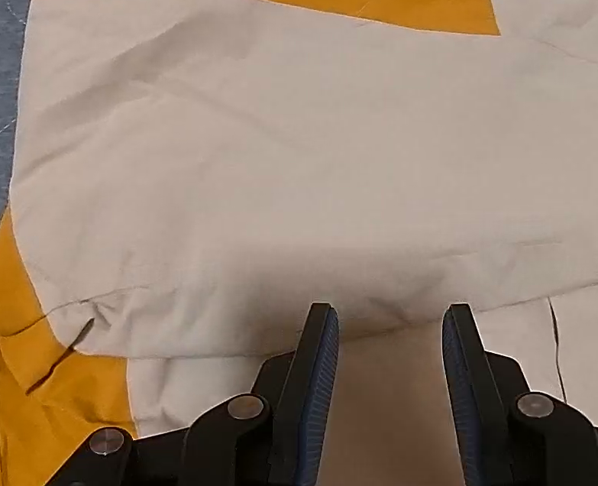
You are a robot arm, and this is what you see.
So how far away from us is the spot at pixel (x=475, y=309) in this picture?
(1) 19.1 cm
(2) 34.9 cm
1
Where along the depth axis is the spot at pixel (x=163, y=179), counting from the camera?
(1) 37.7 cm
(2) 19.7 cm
2
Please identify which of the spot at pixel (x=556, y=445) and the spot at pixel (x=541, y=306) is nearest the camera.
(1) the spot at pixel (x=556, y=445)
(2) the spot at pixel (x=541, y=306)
1
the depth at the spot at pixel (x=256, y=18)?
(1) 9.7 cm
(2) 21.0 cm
2
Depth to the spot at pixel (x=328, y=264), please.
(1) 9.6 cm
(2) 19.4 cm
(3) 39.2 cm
2
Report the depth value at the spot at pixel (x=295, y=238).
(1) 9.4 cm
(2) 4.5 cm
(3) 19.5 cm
3
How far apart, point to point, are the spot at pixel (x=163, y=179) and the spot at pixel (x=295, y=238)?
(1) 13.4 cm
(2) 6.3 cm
2
